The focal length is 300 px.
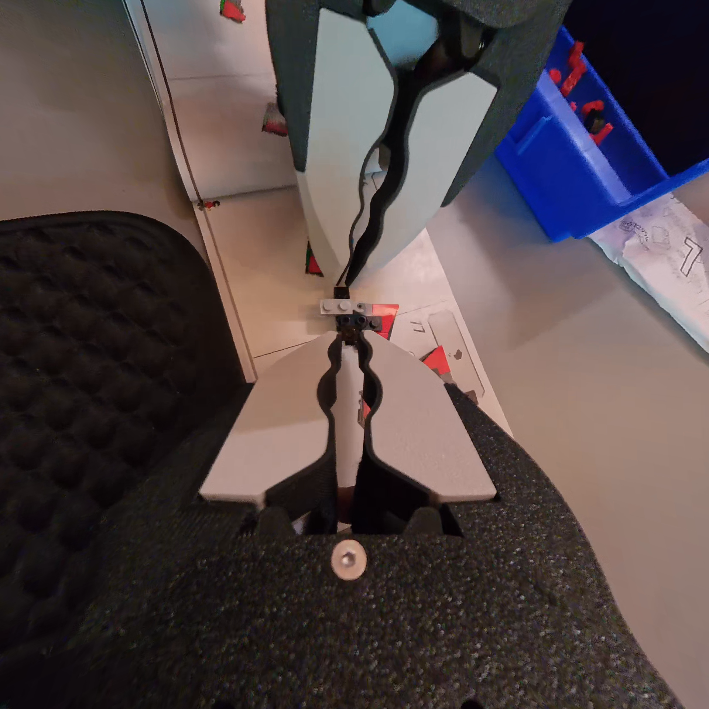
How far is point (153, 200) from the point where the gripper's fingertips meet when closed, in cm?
12.9

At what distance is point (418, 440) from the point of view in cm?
7.5

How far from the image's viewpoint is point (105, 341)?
124mm

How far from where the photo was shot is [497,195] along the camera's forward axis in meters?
0.203

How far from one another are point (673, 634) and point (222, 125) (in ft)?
1.234

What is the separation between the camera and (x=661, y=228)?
0.216 meters

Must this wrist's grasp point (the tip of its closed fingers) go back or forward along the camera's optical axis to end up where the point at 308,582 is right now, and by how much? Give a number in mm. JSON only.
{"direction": "back", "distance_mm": 97}

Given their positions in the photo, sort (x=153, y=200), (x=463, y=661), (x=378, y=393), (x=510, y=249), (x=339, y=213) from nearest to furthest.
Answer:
1. (x=463, y=661)
2. (x=378, y=393)
3. (x=339, y=213)
4. (x=153, y=200)
5. (x=510, y=249)

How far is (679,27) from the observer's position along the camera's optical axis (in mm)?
195

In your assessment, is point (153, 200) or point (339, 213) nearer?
point (339, 213)

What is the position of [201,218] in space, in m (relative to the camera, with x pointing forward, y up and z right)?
(0.160, 0.073, -0.082)

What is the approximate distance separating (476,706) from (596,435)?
19.3 cm

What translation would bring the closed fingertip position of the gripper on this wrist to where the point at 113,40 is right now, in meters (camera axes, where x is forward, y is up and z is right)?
(0.029, 0.172, -0.138)

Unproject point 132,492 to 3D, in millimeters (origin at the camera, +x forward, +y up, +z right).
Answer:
(114, -53, -85)

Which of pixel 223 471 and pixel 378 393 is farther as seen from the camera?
pixel 378 393

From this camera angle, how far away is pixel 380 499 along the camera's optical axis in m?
0.075

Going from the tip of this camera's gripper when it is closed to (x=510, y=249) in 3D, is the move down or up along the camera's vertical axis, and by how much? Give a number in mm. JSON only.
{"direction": "up", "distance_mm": 59}

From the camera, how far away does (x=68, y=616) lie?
0.104 meters

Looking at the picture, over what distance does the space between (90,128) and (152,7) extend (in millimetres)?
91

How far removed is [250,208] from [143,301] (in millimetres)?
77

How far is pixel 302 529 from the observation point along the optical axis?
138 mm

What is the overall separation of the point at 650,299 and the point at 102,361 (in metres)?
0.327

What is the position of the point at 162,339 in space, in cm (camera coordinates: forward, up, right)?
(12.9, 0.7, -8.3)

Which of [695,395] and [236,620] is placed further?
[695,395]

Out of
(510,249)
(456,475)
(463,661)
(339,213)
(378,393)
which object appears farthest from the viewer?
(510,249)

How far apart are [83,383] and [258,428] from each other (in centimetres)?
9.3

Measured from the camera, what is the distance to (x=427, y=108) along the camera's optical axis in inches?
4.06
